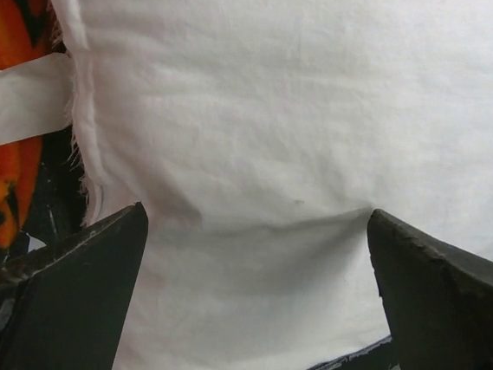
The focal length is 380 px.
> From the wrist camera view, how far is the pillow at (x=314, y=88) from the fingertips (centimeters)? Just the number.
5.4
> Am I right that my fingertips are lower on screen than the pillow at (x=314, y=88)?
yes
